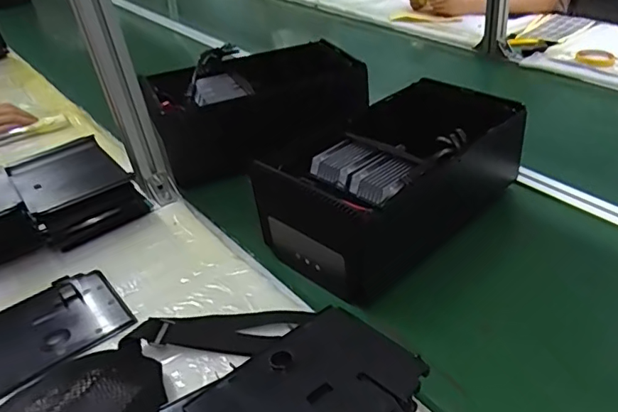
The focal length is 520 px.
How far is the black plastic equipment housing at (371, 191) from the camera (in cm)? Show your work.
Edges: (264, 241), (527, 112)
Physical size ≈ 40.4 cm
Apparent size = √((527 − 264)² + (241 − 112)²) = 293 px
Depth = focal length × physical size ÷ apparent size = 520 × 40.4 ÷ 293 = 71.7 cm
